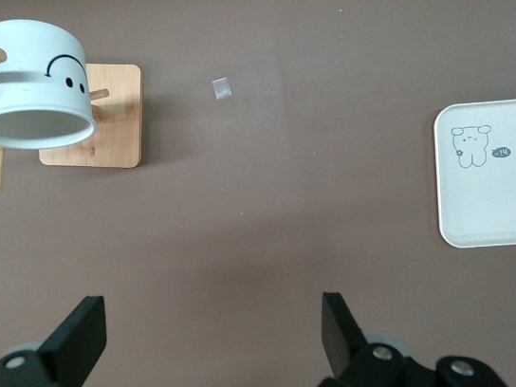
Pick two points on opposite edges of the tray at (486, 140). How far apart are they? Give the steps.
Physical span: about 21.9 cm
Edge pixels: (486, 102), (493, 244)
Apparent span = sqrt((493 - 486)^2 + (244 - 102)^2) = 142 px
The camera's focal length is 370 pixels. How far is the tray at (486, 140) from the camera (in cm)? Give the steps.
Depth = focal length * physical span / apparent span = 370 * 21.9 / 142 = 57.1 cm
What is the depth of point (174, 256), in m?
0.584
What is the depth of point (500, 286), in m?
0.565
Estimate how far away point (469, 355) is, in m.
0.571
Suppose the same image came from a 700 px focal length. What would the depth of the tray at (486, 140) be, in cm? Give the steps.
Depth = focal length * physical span / apparent span = 700 * 21.9 / 142 = 108.0 cm
